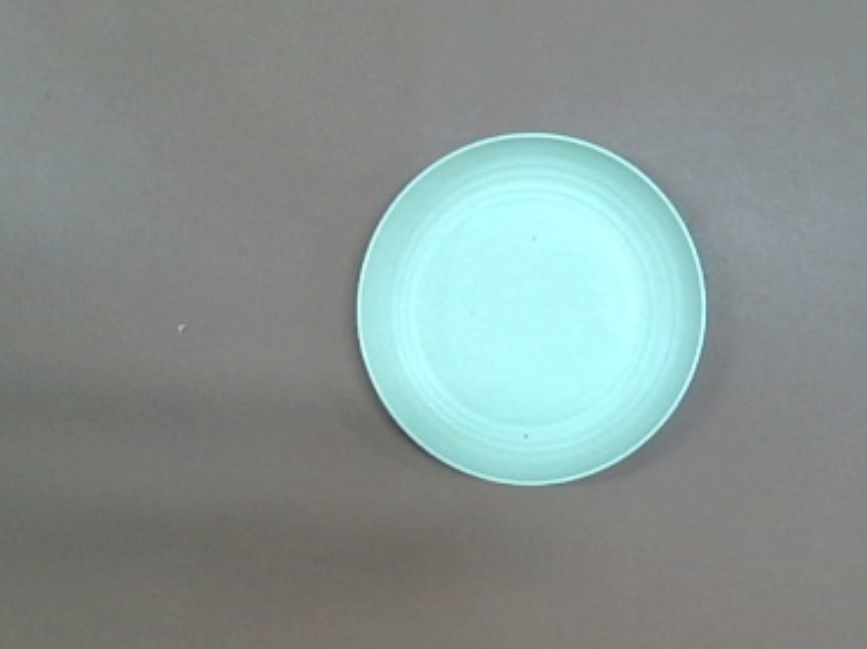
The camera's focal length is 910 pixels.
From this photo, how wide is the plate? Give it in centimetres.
22.5 cm or so.
